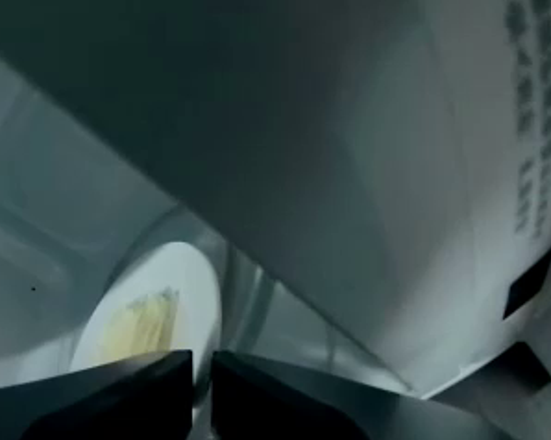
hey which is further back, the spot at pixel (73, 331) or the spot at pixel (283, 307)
The spot at pixel (73, 331)
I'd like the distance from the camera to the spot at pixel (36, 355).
~210mm
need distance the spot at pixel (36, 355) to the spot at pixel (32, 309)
~57mm
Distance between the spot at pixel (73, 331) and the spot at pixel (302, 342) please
~272mm
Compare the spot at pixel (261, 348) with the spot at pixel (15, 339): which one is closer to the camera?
The spot at pixel (261, 348)
